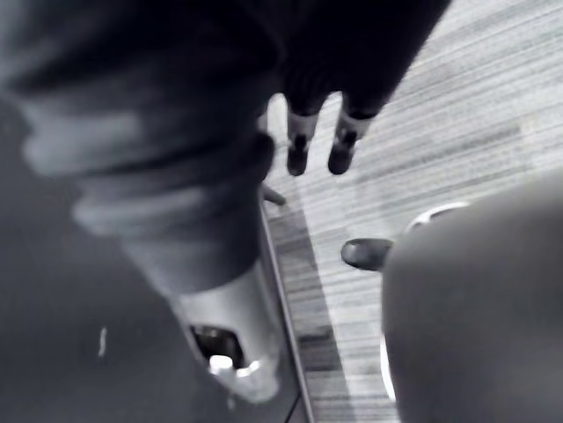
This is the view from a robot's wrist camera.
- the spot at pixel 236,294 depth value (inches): 3
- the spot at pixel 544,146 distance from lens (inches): 20
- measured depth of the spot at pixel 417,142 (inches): 23
